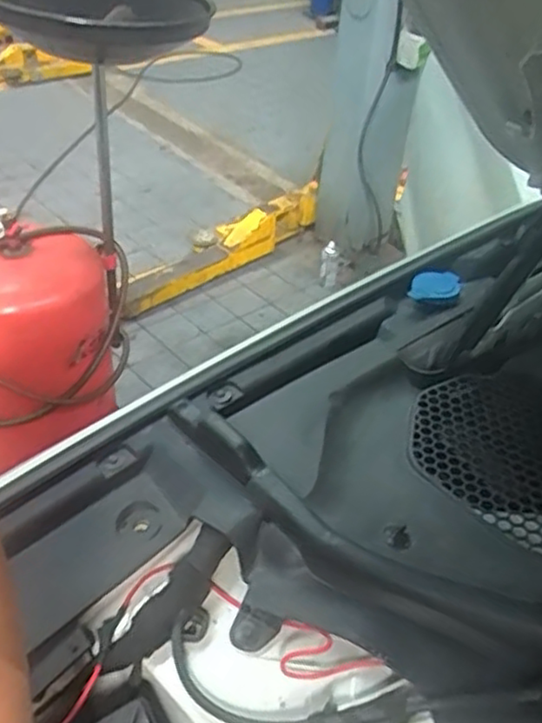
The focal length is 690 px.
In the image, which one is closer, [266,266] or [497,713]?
[497,713]

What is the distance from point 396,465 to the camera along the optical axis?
57.3 cm

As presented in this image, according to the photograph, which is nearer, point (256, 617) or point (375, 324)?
point (256, 617)

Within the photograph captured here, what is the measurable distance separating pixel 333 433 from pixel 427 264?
10.63 inches

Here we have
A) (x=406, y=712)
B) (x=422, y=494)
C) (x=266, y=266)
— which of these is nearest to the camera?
(x=406, y=712)

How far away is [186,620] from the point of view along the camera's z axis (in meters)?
0.492

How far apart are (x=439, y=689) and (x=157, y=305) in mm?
2224

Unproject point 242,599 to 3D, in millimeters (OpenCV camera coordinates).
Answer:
(-21, 180, 523)

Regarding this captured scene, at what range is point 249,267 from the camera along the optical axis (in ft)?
9.361

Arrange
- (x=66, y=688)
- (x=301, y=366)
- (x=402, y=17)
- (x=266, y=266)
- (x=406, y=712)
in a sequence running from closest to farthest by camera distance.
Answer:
1. (x=406, y=712)
2. (x=66, y=688)
3. (x=301, y=366)
4. (x=402, y=17)
5. (x=266, y=266)

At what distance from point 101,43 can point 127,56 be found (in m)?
0.054

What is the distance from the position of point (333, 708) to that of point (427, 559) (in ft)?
0.404

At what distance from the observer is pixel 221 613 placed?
507 millimetres

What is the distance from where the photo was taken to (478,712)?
0.437 metres

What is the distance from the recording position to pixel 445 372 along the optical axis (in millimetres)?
660

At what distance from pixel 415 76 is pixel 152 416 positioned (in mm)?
2267

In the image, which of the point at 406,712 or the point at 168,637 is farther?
the point at 168,637

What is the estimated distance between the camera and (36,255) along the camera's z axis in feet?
4.950

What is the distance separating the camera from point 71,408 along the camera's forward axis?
1618 mm

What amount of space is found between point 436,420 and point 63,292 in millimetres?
1051

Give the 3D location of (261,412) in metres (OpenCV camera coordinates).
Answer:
(-0.008, 0.044, 0.601)

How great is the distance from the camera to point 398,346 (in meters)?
0.684

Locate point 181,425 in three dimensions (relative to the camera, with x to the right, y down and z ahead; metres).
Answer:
(-0.078, 0.056, 0.599)
